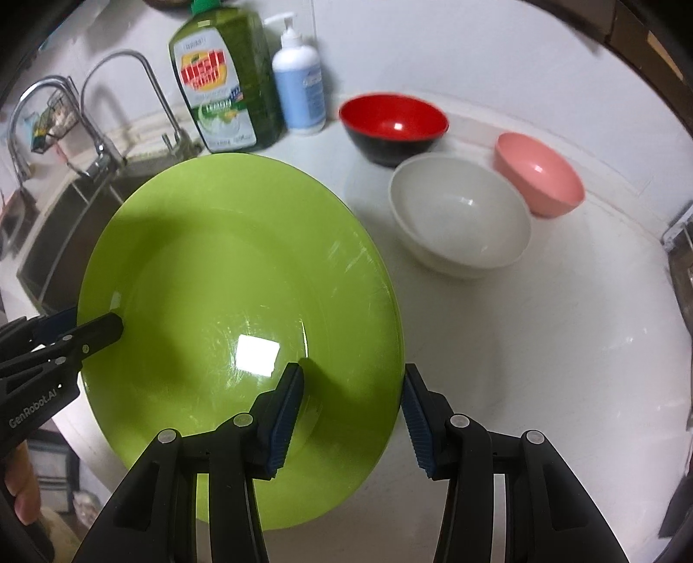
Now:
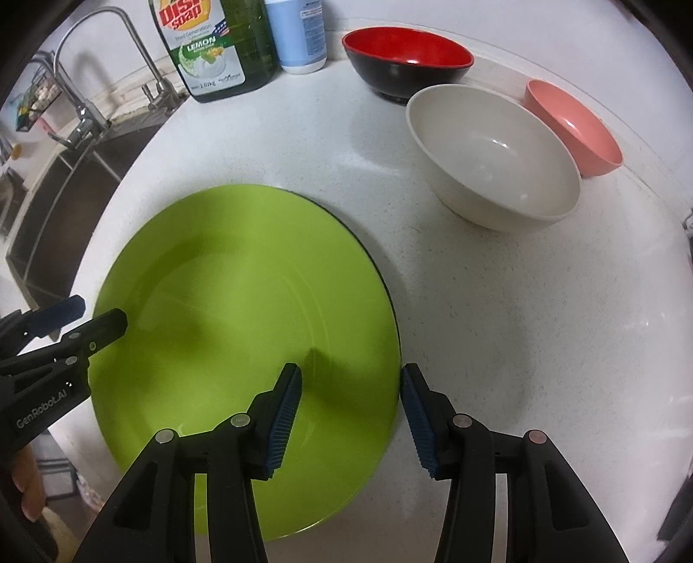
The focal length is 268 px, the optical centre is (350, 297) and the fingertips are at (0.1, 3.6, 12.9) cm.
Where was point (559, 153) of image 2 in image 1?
[517, 208]
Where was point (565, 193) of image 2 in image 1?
[520, 242]
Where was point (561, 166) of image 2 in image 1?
[518, 218]
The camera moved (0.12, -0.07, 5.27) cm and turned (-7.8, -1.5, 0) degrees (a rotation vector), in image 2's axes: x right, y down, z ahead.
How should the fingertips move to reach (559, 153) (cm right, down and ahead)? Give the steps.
In image 1: (517, 208)
Lens distortion: too large to triangulate
Depth by eye ≈ 13.0 cm
Right of the camera ≈ 15.5 cm
Down from the camera ≈ -10.6 cm
Offset = (right, down, depth) - fingertips = (15.5, -10.6, 13.0) - (0.1, 3.6, 12.9) = (15.4, -14.2, 0.1) cm
Is that point where the fingertips would close? no
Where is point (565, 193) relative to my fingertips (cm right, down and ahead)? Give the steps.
In image 1: (520, 242)
Lens distortion: too large to triangulate
Depth by eye ≈ 12.6 cm
Right of the camera ≈ 14.5 cm
Down from the camera ≈ -7.0 cm
Offset = (right, down, depth) - fingertips = (14.5, -7.0, 12.6) - (0.1, 3.6, 12.9) = (14.4, -10.6, -0.3) cm
Is that point where the fingertips would close? no
